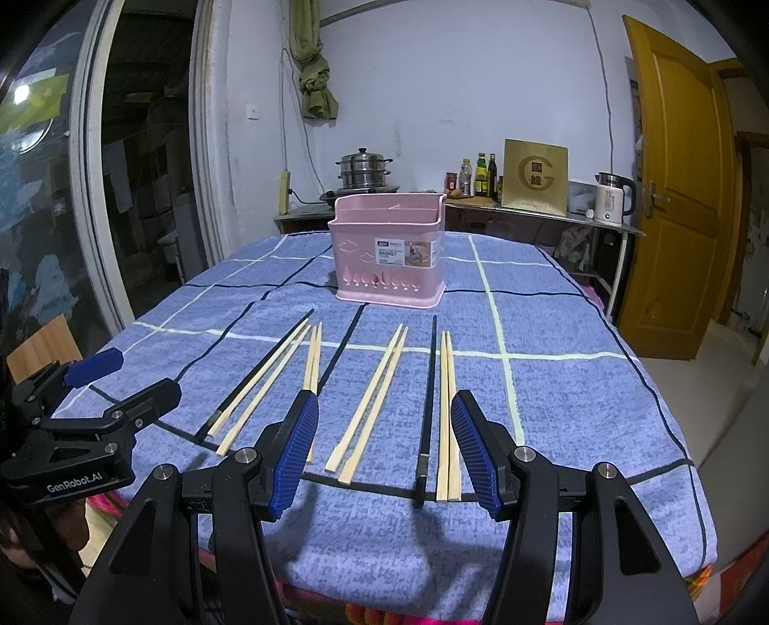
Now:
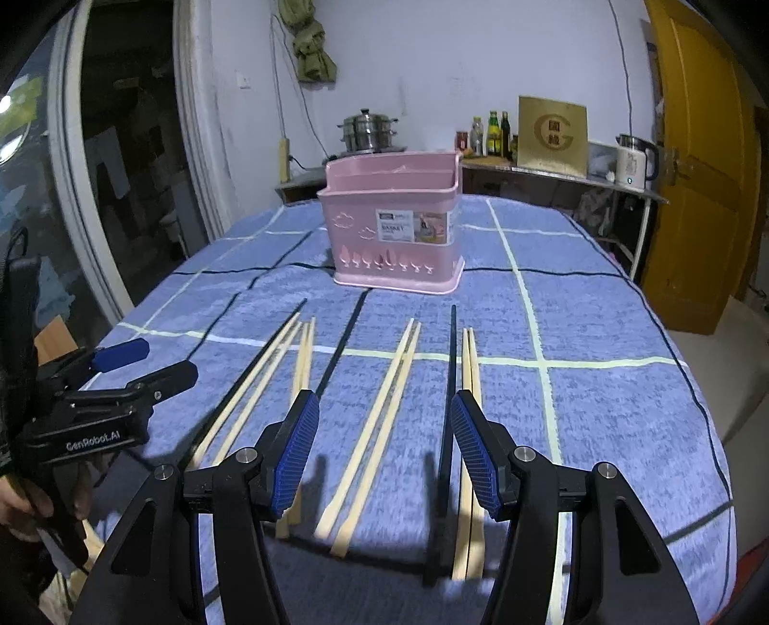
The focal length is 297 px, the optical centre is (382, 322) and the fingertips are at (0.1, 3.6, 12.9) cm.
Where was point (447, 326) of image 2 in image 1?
[429, 330]
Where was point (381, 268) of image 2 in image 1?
[376, 287]
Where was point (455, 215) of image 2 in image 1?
[439, 246]
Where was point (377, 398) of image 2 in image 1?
[373, 376]
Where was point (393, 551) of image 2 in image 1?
[389, 479]
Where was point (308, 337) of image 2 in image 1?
[317, 335]
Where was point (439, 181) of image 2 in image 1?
[426, 217]
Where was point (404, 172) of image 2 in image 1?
[399, 209]
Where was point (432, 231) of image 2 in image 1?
[419, 256]
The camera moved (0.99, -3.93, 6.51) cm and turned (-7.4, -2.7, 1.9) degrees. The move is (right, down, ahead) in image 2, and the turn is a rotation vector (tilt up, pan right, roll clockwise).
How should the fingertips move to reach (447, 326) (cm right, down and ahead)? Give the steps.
Match in image 1: (429, 330)
Lens distortion: small
With the camera's turn undone = (429, 330) rotated by (7.4, 2.7, -1.9) degrees = (443, 290)
Parallax in y = 290 - 326 = -36 px
Pixels from centre = 290 - 322 = -32 px
Depth = (focal length * move down - pixels from centre * move ahead) / parallax = (297 * (-3.93) - (-32) * 6.51) / (-36) = (-1167.21 - (-208.32)) / (-36) = -958.89 / (-36) = 26.6 cm
Right of the camera ≈ 6.0 cm
Down from the camera ≈ 0.4 cm
From the fingertips = (right, down, depth) - fingertips = (6.0, 0.4, 26.6) - (0.1, 3.6, 12.9) = (5.9, -3.2, 13.7) cm
Between the fingers? no
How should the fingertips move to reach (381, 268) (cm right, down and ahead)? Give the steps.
Match in image 1: (376, 287)
Lens distortion: small
With the camera's turn undone = (376, 287) rotated by (7.4, 2.7, -1.9) degrees = (388, 247)
Parallax in y = 247 - 268 = -21 px
Pixels from centre = 247 - 322 = -75 px
Depth = (focal length * move down - pixels from centre * move ahead) / parallax = (297 * (-3.93) - (-75) * 6.51) / (-21) = (-1167.21 - (-488.25)) / (-21) = -678.96 / (-21) = 32.3 cm
Right of the camera = (x - centre x) * depth / focal length = (381 - 382) * 32.3 / 297 = -0.1 cm
Down from the camera = (y - centre y) * depth / focal length = (268 - 322) * 32.3 / 297 = -5.9 cm
From the fingertips = (right, down, depth) - fingertips = (-0.1, -5.9, 32.3) - (0.1, 3.6, 12.9) = (-0.2, -9.5, 19.4) cm
Between the fingers? no
